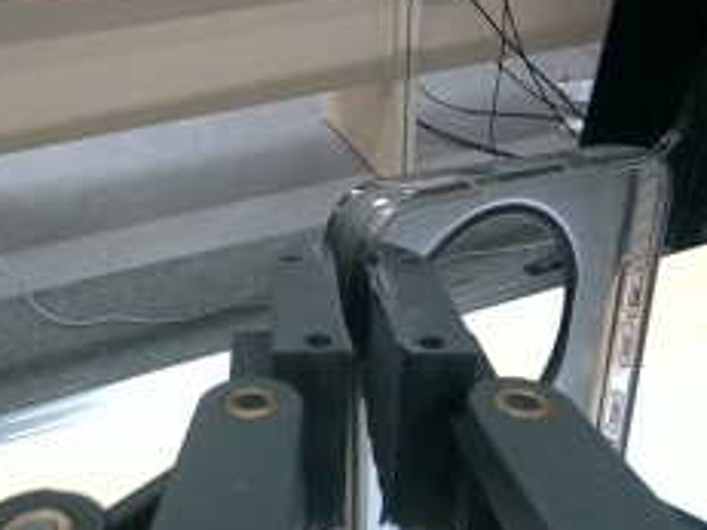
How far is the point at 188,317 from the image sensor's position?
147.2cm

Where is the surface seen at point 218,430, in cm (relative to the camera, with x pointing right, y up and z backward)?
(-1.4, -1.7, -6.6)

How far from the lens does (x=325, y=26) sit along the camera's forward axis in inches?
60.15

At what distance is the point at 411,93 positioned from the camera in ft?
5.569

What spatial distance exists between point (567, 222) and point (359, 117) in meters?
1.866

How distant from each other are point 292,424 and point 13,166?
2.320 meters

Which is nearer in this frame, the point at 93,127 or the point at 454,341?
the point at 454,341

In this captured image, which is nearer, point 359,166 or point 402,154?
point 402,154

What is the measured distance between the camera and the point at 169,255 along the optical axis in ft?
5.452

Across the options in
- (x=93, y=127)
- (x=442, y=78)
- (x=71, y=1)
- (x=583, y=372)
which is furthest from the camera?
(x=442, y=78)

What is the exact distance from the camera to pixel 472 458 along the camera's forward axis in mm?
73

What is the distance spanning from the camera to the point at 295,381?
0.262ft

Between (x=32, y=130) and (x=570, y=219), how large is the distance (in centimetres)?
151.1

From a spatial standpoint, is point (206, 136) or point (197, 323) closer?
point (197, 323)

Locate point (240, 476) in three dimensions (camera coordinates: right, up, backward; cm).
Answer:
(-1.0, -1.9, -6.0)

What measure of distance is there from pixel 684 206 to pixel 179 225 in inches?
48.04

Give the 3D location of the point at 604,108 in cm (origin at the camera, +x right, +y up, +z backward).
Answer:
(54.9, 34.5, -151.4)

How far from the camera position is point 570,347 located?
0.172 meters

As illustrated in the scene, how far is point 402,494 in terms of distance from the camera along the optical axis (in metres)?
0.083

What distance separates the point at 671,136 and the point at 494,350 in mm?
1226

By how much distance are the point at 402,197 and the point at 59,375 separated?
1.388 m

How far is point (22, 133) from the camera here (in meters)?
1.412

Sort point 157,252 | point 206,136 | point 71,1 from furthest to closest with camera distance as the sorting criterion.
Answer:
point 206,136, point 157,252, point 71,1
